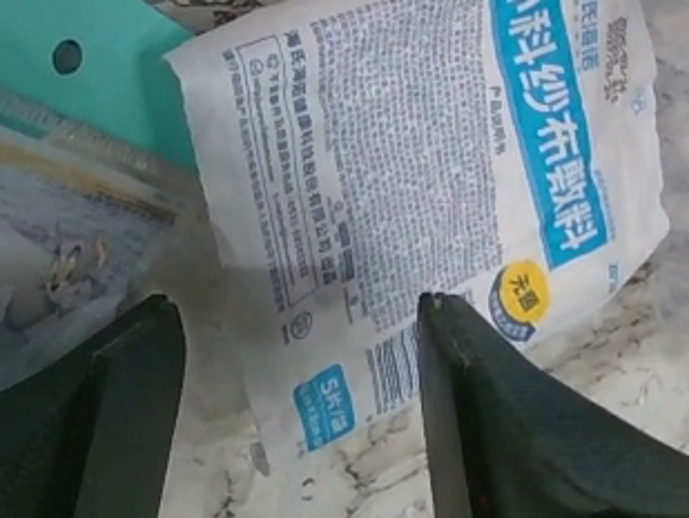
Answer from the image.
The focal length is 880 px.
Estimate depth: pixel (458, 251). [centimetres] about 17.2 centimetres
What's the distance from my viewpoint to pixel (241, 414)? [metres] about 0.178 metres
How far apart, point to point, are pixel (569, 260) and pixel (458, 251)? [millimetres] about 31 millimetres
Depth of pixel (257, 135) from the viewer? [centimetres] about 13.6 centimetres
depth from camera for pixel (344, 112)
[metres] about 0.146 metres
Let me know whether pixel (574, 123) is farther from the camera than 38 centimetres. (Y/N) N
